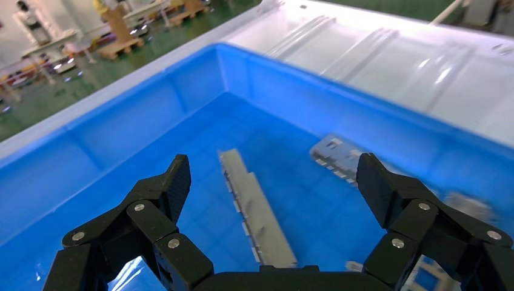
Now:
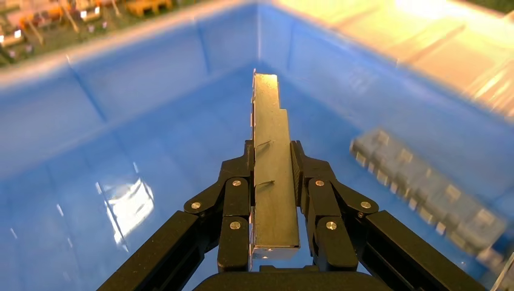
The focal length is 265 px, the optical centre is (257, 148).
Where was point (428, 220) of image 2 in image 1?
hidden
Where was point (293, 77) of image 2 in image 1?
[257, 103]
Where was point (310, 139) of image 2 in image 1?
[278, 154]
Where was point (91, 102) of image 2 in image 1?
[88, 155]
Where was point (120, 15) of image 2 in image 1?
[94, 62]
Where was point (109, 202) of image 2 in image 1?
hidden
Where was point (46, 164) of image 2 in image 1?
[56, 216]
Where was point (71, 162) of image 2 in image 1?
[77, 210]
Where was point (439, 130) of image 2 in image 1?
[374, 129]
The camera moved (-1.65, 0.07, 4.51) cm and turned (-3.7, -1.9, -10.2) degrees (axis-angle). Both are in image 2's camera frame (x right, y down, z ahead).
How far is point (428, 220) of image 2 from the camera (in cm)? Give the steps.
Same point in image 1: hidden, so can't triangulate
Depth by eye ≈ 19.4 cm
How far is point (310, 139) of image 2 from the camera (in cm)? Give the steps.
Same point in image 1: (278, 154)
Lens distortion: small
Corrected for the turn = (278, 154) rotated by (3.7, 1.9, 10.2) degrees = (287, 141)
Disparity in x = 287 - 310 = -23 px
Pixels from centre = 287 - 257 = 30 px
Depth = (focal length * move right - pixels from centre * move ahead) / disparity = (265 * (-1.65) - 30 * 4.51) / (-23) = (-437.25 - 135.3) / (-23) = -572.55 / (-23) = 24.9 cm
